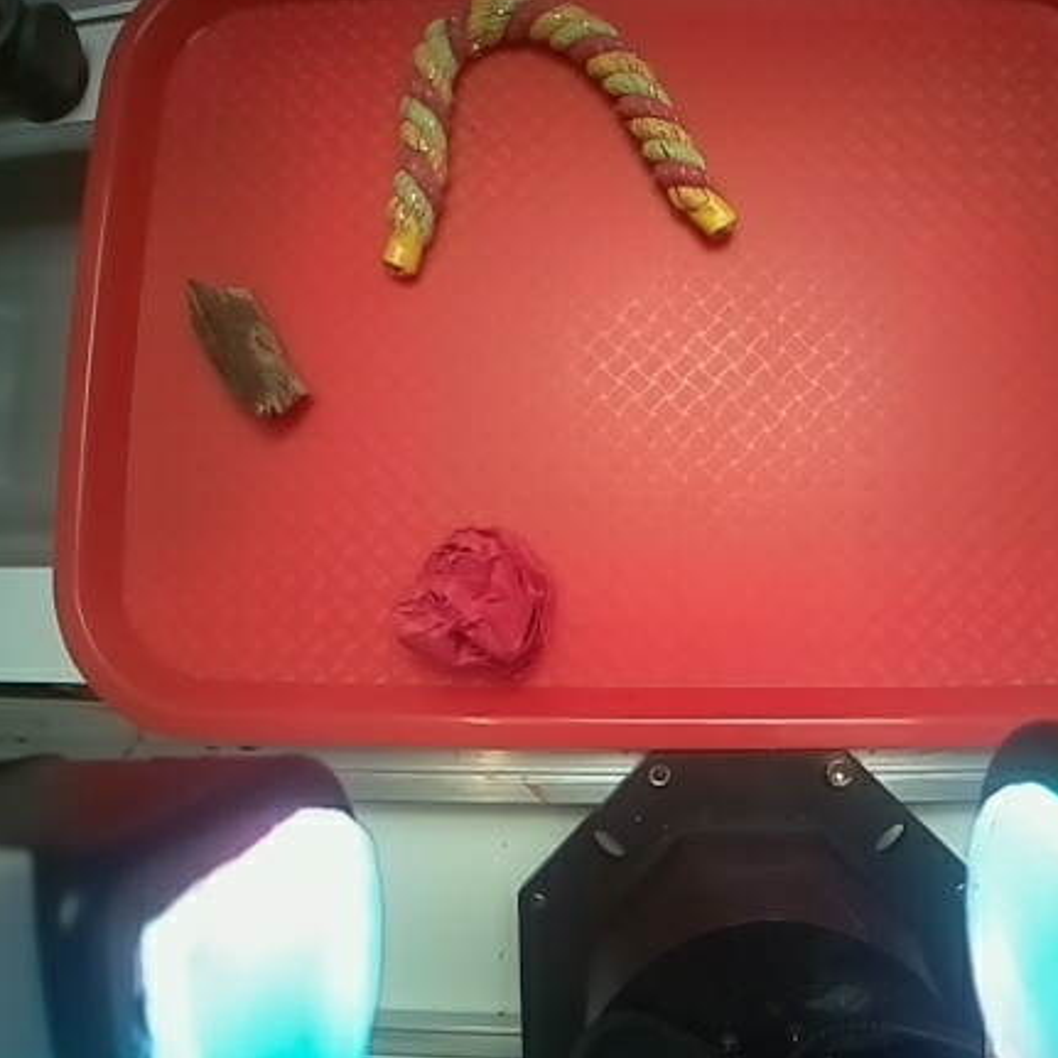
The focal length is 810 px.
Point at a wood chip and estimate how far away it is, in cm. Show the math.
Location: (249, 349)
Opposite edges: (212, 362), (274, 327)
Size in pixels = √((274 - 212)² + (362 - 327)²) = 71 px
Actual size ≈ 2.5 cm
Distance = focal length · actual size / size in pixels = 810 · 2.5 / 71 = 28.5 cm
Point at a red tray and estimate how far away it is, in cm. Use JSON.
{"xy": [934, 519], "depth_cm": 29.0}
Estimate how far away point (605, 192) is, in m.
0.303
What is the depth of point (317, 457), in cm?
29.6
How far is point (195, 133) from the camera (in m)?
0.308
